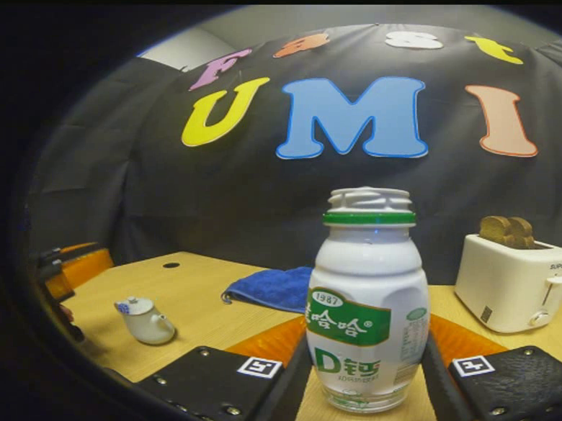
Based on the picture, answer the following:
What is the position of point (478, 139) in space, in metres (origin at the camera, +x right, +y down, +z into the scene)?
(0.404, -0.212, 0.306)

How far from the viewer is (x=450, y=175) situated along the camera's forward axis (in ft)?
1.14

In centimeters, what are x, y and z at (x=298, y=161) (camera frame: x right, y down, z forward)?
(3.5, -13.2, 50.7)

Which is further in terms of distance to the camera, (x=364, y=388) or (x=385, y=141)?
(x=385, y=141)

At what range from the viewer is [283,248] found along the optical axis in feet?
1.79

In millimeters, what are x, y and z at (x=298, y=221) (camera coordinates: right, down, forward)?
(42, 29, 517)

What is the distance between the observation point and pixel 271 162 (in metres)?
0.54

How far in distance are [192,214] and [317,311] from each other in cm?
70.2

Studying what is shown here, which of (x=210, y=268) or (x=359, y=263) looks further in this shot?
(x=210, y=268)

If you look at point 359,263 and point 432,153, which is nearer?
point 359,263

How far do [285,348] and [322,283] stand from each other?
4.9 cm

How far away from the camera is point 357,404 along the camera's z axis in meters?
0.07

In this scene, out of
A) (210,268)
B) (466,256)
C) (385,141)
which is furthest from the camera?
(210,268)

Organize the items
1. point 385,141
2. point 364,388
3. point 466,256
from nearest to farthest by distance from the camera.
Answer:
1. point 364,388
2. point 466,256
3. point 385,141

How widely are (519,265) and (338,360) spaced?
0.893ft

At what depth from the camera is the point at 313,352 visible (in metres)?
0.09

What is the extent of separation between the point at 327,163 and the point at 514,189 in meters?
0.45

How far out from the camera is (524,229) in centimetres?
17.2

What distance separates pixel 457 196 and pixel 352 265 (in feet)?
1.41

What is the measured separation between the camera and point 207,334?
0.867ft

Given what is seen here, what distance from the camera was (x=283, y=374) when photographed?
0.07m

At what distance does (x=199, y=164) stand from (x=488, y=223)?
2.616 feet

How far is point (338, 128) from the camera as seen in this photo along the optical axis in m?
0.46
